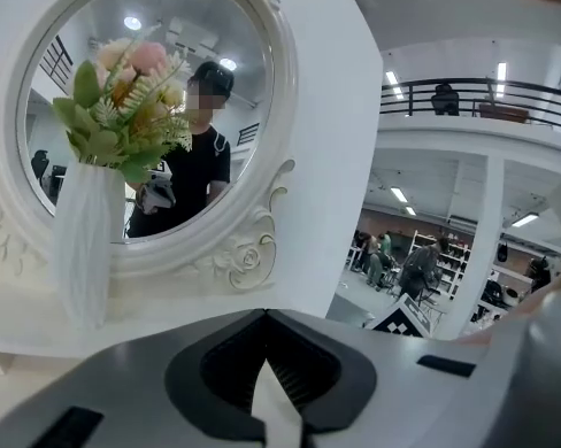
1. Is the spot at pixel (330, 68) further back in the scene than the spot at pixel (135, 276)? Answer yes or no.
yes
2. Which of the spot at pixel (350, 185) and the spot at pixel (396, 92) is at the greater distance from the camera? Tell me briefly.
It's the spot at pixel (396, 92).
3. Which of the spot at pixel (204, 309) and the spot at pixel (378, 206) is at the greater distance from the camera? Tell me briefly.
The spot at pixel (378, 206) is farther.
